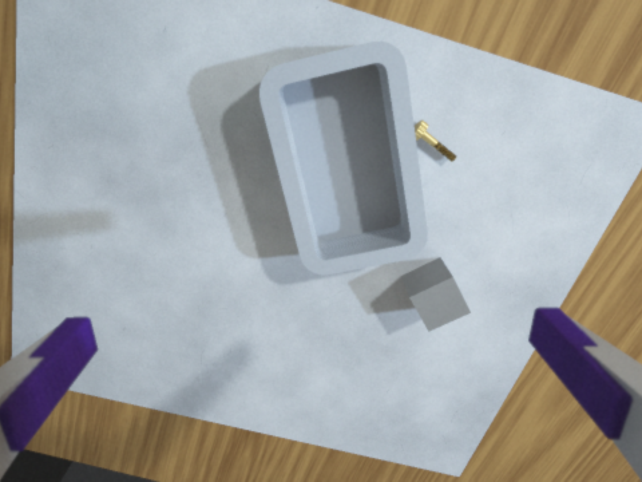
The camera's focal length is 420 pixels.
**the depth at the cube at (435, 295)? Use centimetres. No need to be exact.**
22 cm

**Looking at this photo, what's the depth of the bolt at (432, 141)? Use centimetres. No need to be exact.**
20 cm

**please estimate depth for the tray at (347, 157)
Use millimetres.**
210 mm

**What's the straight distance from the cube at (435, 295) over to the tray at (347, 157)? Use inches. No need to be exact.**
3 in

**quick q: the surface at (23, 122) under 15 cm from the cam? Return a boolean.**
false

